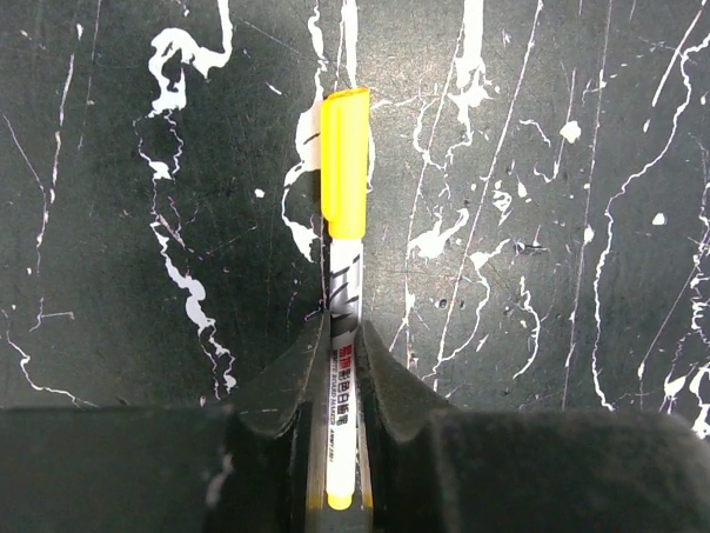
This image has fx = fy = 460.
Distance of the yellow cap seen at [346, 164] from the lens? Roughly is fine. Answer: 12 centimeters
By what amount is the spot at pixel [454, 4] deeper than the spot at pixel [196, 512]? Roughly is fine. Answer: 9 centimeters
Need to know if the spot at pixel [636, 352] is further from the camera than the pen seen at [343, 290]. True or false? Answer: True
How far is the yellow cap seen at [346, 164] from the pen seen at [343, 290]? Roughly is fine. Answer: 4 centimeters
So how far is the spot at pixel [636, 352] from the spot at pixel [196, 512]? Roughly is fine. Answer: 19 centimeters
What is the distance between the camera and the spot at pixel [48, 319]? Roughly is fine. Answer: 14 centimeters
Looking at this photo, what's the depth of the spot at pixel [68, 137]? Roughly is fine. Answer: 12 centimeters
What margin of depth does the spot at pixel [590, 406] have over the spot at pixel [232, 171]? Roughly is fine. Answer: 5 centimeters
